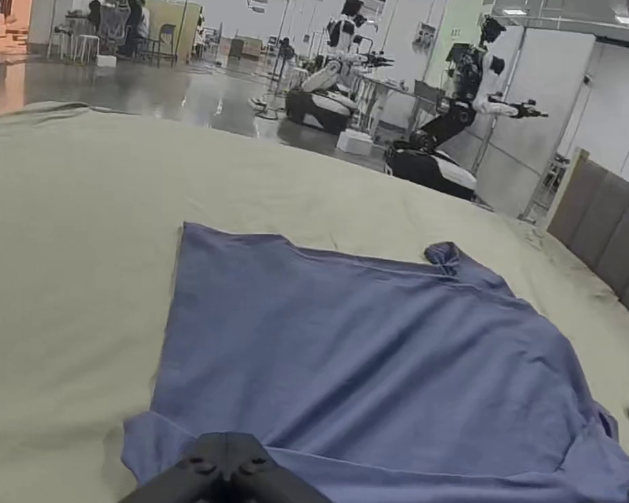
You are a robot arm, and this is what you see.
Tell me the distance from the viewpoint to the surface at column 505, row 75. Answer: 3.42 m
Quick one: depth of the surface at column 124, row 373? Answer: 0.29 m
Which lies at a shorter distance from the camera: the surface at column 539, row 160 or the surface at column 323, row 377? Answer: the surface at column 323, row 377
